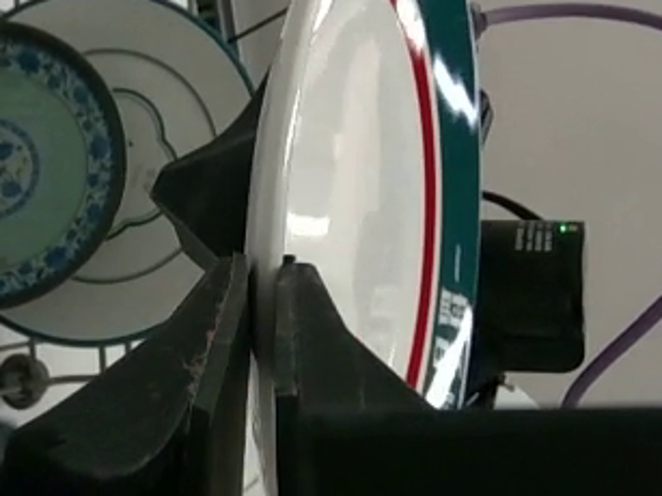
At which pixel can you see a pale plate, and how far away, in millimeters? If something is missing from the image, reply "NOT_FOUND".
(173,108), 465 millimeters

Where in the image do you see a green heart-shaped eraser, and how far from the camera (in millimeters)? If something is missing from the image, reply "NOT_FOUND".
NOT_FOUND

